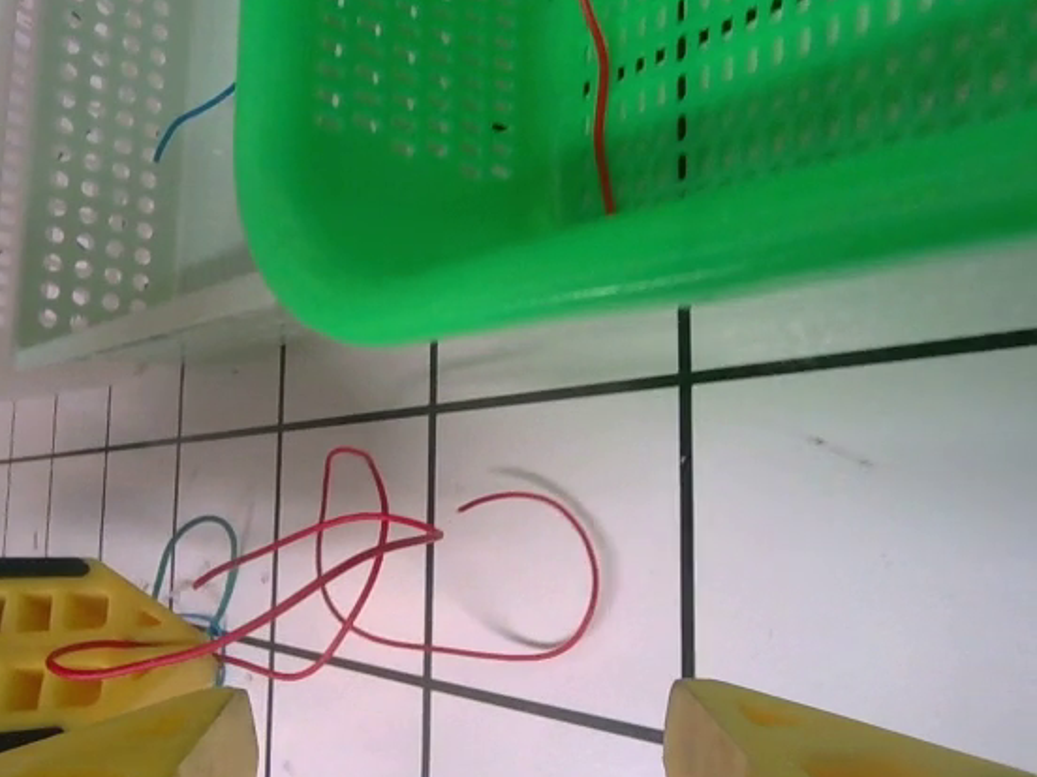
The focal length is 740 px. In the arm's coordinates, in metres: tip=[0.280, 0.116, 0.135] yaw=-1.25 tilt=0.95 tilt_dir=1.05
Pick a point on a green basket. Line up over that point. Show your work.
Green basket: pixel (801, 132)
Where the gripper would land: (805, 652)
Error right in the image ≈ 0.015 m
Error up in the image ≈ 0.132 m
Image right, in the arm's axes = (cos(yaw), sin(yaw)) = (cos(-1.25), sin(-1.25)) = (0.315, -0.949)
Image up, in the arm's axes = (-sin(yaw), cos(yaw)) = (0.949, 0.315)
Move = error right * image right + error up * image up = 0.015 * (0.315, -0.949) + 0.132 * (0.949, 0.315) = (0.130, 0.027) m
Goal = tip + move = (0.280, 0.116) + (0.130, 0.027) = (0.410, 0.143) m
Length of the move = sqrt(0.130^2 + 0.027^2) = 0.133 m
Lined up before moving (within 0.02 m)? 0.133 >= 0.02, so no
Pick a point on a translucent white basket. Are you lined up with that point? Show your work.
Translucent white basket: pixel (19, 273)
Where the gripper would land: (805, 652)
Error right in the image ≈ -0.327 m
Error up in the image ≈ 0.177 m
Image right, in the arm's axes = (cos(yaw), sin(yaw)) = (cos(-1.25), sin(-1.25)) = (0.315, -0.949)
Image up, in the arm's axes = (-sin(yaw), cos(yaw)) = (0.949, 0.315)
Move = error right * image right + error up * image up = -0.327 * (0.315, -0.949) + 0.177 * (0.949, 0.315) = (0.065, 0.366) m
Goal = tip + move = (0.280, 0.116) + (0.065, 0.366) = (0.345, 0.482) m
Length of the move = sqrt(0.065^2 + 0.366^2) = 0.372 m
Lined up (within 0.02 m)? 0.372 >= 0.02, so no
